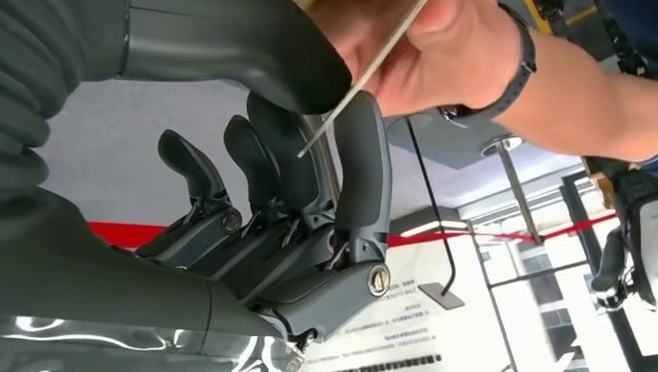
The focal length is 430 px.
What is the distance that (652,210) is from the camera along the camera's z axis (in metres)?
1.49

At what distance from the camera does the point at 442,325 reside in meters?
5.24

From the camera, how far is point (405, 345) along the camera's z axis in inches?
210.85

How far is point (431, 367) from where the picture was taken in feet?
16.84

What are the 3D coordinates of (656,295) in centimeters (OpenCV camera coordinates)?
(116.2, 39.0, 143.5)

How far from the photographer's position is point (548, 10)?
2.00 meters

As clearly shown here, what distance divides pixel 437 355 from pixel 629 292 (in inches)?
156.12

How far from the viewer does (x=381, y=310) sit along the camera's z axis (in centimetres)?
563.6

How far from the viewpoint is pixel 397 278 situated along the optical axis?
564.4 centimetres

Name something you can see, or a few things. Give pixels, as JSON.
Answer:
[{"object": "black wristband", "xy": [527, 56]}, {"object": "thin gold card", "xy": [383, 50]}]

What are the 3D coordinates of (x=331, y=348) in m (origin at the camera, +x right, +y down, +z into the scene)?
(0.046, 2.199, 5.717)

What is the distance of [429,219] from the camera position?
5.43 meters
